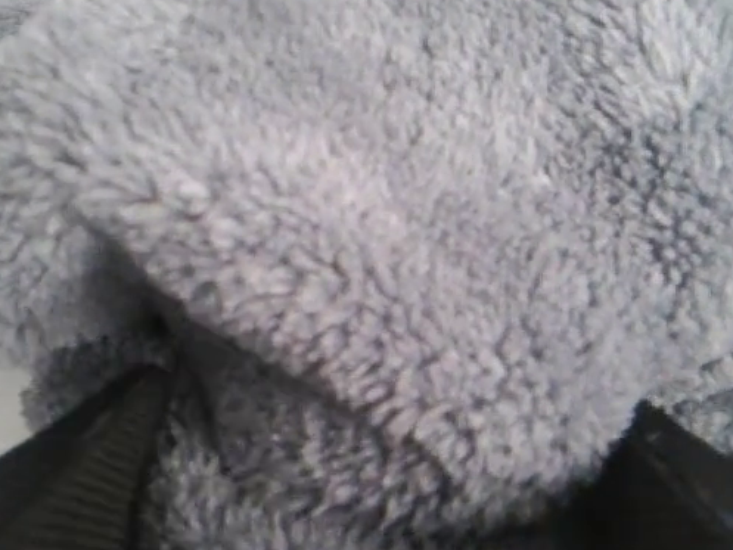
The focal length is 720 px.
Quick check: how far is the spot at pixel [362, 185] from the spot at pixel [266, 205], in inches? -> 0.5 inches
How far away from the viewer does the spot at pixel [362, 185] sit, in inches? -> 3.4 inches
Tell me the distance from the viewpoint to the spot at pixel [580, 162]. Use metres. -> 0.095 metres
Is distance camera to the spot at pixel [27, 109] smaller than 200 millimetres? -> Yes
